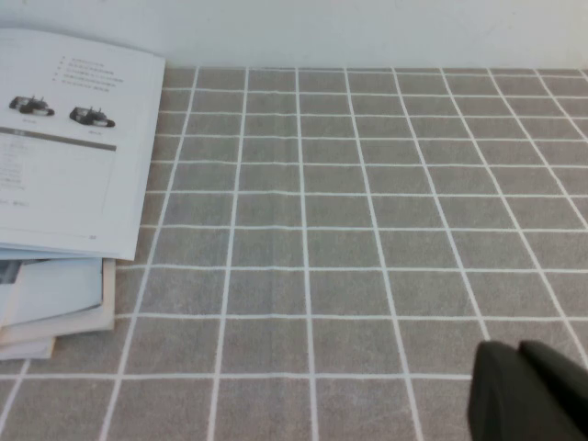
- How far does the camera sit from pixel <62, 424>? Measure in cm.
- 26.1 cm
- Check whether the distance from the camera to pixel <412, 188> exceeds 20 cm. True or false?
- true
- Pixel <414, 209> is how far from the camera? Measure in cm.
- 39.4 cm
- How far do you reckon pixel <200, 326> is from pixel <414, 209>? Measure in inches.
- 6.9 in
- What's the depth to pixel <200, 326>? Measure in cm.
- 30.8 cm
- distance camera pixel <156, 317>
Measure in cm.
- 31.2 cm
